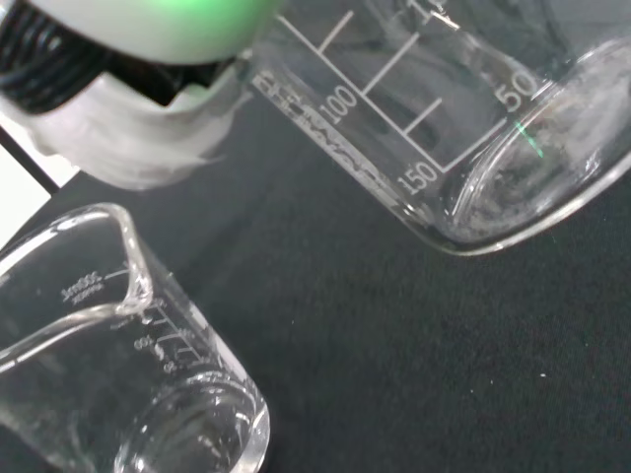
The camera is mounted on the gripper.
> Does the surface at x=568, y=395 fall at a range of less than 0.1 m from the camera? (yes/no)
no
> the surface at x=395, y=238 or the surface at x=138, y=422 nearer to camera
surface at x=138, y=422
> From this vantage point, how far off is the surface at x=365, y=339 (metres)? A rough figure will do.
0.25
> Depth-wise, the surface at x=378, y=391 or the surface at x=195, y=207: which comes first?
surface at x=378, y=391
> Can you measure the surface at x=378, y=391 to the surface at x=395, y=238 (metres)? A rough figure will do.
0.09
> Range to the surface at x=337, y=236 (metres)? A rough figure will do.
0.31
